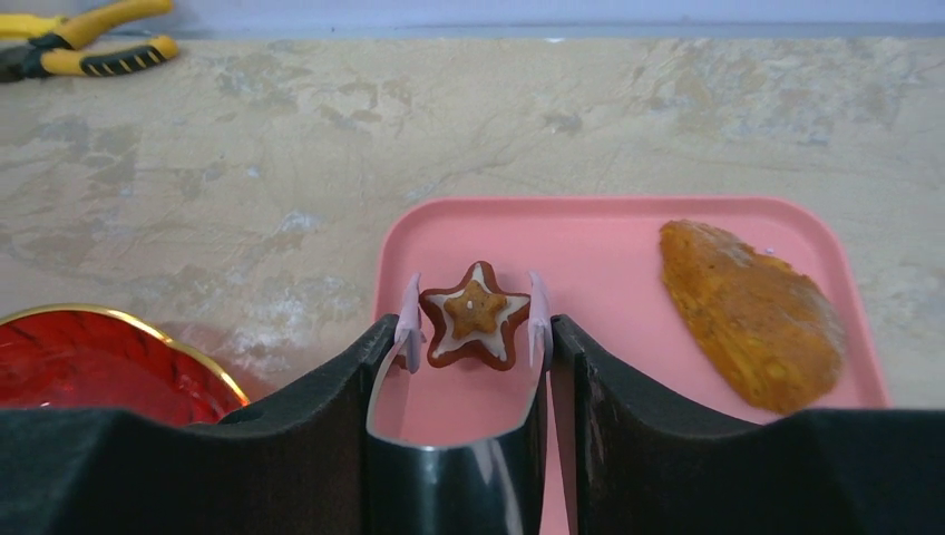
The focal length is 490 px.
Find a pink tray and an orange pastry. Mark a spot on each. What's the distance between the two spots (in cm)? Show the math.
Pink tray: pixel (585, 239), depth ≈ 24.6 cm
Orange pastry: pixel (756, 311), depth ≈ 20.2 cm
Difference across the image ≈ 7.1 cm
Depth difference = 24.6 - 20.2 = 4.4 cm
Total distance = sqrt(difference across the image^2 + depth difference^2) = sqrt(7.1^2 + 4.4^2) = 8.4 cm
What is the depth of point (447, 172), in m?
0.271
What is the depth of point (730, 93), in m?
0.282
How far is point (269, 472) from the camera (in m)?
0.051
